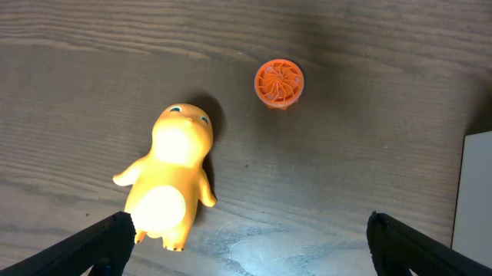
1. In 3D, how far are the fingertips from the yellow duck-like toy?
My estimate: 152 mm.
